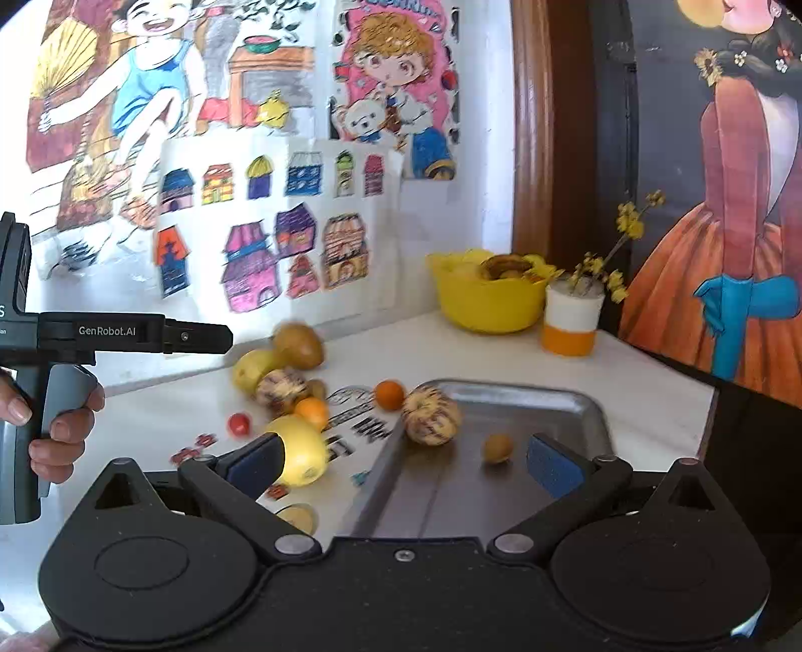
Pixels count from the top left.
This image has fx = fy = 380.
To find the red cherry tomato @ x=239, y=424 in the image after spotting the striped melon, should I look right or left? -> left
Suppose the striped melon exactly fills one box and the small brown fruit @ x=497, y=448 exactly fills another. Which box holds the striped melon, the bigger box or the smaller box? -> the bigger box
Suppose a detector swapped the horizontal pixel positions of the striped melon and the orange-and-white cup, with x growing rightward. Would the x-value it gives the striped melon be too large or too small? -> too large
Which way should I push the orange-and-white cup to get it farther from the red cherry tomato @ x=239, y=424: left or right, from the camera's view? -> right
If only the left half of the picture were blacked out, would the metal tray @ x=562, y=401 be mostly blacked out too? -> no
